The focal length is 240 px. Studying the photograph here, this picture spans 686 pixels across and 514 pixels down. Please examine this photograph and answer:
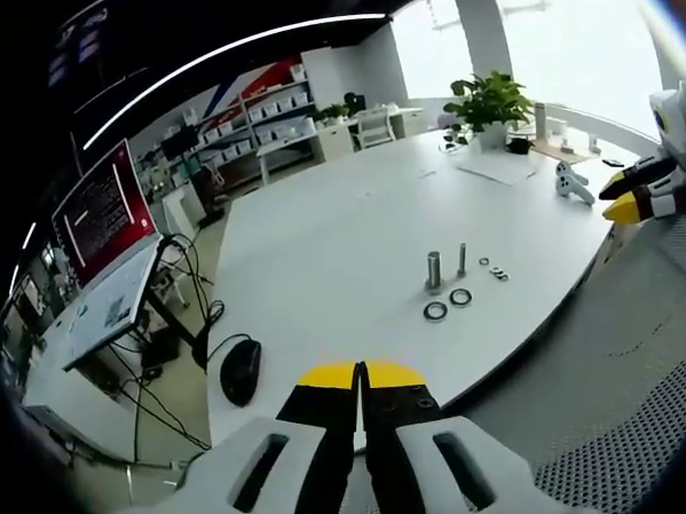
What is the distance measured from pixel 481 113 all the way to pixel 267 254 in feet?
3.25

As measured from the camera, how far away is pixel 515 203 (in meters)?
0.48

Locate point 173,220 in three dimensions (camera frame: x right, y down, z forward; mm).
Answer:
(-2396, -502, 2781)

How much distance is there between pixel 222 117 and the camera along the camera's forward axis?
4230 mm

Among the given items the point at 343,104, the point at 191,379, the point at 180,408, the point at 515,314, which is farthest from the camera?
the point at 343,104

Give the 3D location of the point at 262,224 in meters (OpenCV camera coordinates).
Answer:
(-0.263, -0.104, 0.760)

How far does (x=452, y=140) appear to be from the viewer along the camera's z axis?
83.7 cm

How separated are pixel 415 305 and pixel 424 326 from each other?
0.141 feet

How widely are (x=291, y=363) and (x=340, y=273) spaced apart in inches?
7.76

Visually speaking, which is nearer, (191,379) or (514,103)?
(514,103)

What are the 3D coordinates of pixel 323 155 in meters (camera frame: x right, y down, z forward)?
(-0.269, -1.347, 3.014)

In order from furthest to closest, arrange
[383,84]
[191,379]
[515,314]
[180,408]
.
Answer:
[383,84]
[191,379]
[180,408]
[515,314]

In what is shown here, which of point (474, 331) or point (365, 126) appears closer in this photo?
point (474, 331)

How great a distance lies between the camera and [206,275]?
7.534 ft

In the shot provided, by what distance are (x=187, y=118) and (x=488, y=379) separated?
6183 millimetres

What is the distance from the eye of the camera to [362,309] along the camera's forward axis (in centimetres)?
37.5

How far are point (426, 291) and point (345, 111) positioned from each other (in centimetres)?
347.2

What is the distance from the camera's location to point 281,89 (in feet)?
14.07

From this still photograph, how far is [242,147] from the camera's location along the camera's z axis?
457.5cm

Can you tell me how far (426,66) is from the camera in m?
2.83

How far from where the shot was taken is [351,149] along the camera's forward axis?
2984mm

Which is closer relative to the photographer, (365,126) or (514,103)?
(514,103)

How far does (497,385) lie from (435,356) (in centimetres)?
9.3
